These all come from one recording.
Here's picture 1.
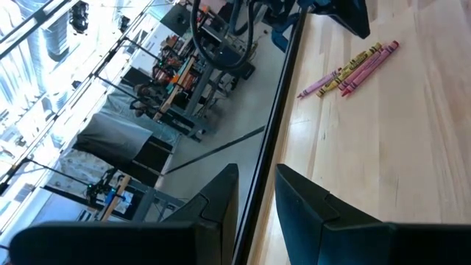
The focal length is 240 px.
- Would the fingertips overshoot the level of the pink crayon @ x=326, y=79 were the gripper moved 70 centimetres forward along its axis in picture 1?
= Yes.
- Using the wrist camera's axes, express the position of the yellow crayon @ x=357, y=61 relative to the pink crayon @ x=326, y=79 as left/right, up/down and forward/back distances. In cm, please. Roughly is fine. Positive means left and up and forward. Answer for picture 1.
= (-3, +2, -5)
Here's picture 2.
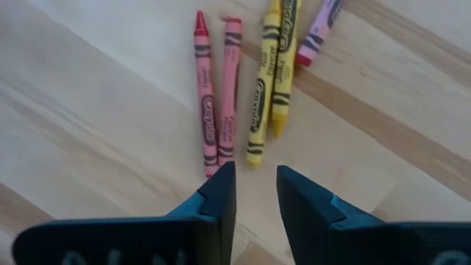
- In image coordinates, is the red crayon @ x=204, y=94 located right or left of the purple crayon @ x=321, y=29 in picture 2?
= left
